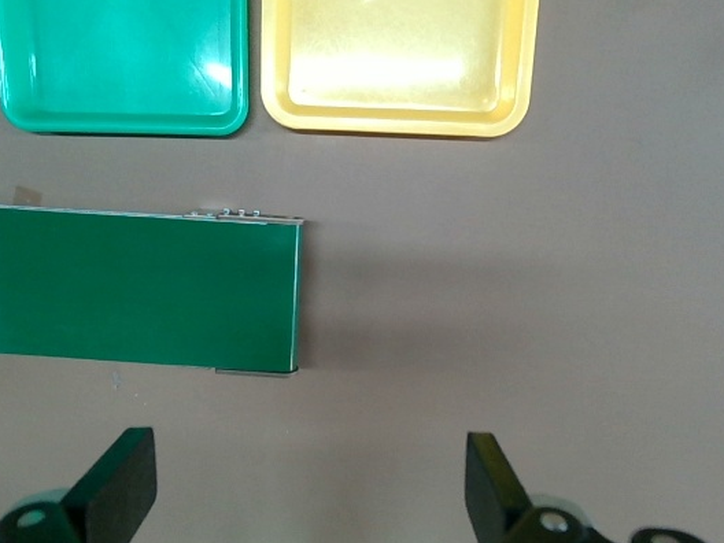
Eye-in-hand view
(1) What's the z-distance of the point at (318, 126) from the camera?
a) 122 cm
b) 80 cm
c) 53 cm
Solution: c)
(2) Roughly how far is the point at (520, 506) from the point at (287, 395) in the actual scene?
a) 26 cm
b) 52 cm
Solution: b)
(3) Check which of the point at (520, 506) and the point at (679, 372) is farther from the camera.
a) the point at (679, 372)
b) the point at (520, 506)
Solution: a)
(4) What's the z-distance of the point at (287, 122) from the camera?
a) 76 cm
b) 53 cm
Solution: b)
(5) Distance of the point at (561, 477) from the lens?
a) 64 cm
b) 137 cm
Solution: a)
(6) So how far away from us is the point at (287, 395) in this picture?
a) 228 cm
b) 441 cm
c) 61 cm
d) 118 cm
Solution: c)
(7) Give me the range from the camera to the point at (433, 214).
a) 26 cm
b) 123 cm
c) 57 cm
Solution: c)
